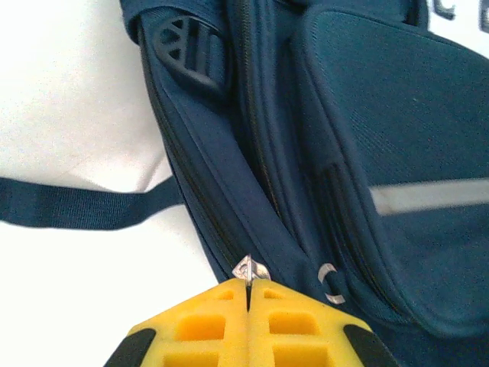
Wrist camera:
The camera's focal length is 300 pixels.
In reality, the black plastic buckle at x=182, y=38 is 3.9 cm wide.
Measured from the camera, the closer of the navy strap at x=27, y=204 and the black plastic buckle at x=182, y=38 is the black plastic buckle.
